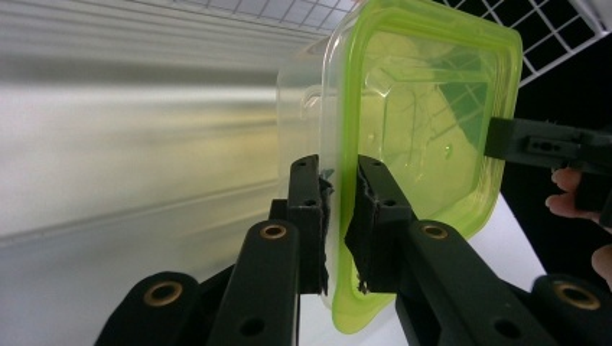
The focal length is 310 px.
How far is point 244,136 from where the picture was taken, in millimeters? 219 millimeters.
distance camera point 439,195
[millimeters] 191 millimeters.
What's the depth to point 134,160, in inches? 6.7 inches.
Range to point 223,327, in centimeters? 4.7 centimeters.
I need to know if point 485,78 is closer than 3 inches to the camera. No.
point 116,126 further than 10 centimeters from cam Yes.
